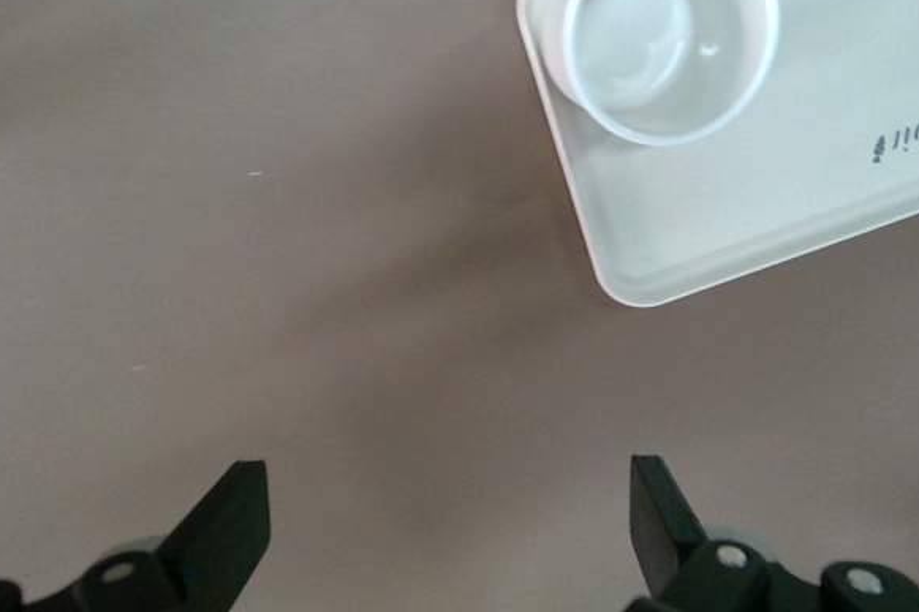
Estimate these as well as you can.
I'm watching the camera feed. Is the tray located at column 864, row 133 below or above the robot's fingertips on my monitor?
above
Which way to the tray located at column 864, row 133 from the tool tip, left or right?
right
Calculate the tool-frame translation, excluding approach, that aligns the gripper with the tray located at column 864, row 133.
right by 24.0 cm, up by 10.8 cm
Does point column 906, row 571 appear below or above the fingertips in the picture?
below
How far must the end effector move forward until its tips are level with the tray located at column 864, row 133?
22.3 cm
